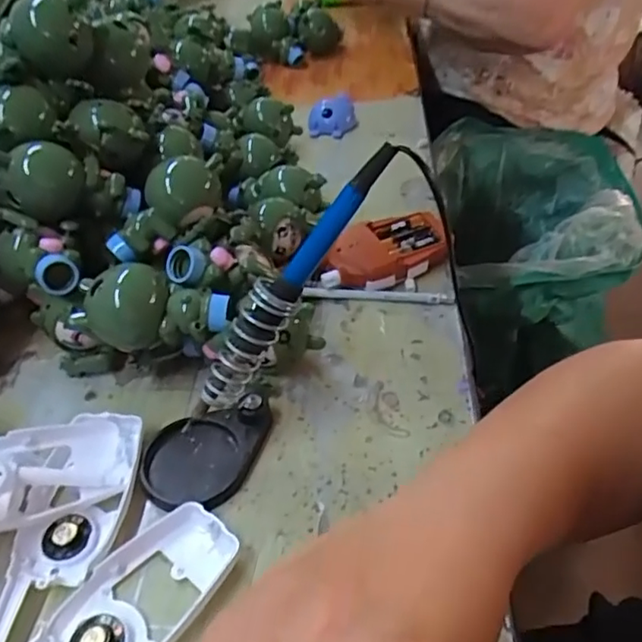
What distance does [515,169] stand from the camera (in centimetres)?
100.9

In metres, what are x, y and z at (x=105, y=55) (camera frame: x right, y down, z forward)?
(-0.178, -0.220, 0.496)

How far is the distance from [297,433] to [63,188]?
0.246 m

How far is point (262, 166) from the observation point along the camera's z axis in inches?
24.62

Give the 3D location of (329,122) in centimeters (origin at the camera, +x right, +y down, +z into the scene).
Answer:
(1.1, -24.9, 75.3)

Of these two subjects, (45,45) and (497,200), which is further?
(497,200)

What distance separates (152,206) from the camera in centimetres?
44.5

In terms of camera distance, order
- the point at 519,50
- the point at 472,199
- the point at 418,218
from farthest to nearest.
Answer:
1. the point at 472,199
2. the point at 519,50
3. the point at 418,218

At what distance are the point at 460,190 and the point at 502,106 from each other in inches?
5.94

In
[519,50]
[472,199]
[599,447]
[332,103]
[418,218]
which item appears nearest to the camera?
[599,447]

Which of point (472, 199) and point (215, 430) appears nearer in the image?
point (215, 430)

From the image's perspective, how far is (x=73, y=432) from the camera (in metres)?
0.388

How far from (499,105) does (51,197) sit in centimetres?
77.3

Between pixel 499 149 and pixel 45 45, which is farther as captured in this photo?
pixel 499 149

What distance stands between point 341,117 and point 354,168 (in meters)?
0.096

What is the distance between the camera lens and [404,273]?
51.0 centimetres

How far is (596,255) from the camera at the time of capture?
2.631ft

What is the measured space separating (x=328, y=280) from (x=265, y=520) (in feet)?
0.698

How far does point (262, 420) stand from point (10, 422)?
0.185m

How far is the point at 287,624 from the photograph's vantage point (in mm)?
171

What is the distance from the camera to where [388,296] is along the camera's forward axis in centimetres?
50.1

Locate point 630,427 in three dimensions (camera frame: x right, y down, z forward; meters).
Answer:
(0.144, 0.050, 0.279)

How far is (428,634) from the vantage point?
0.165 meters
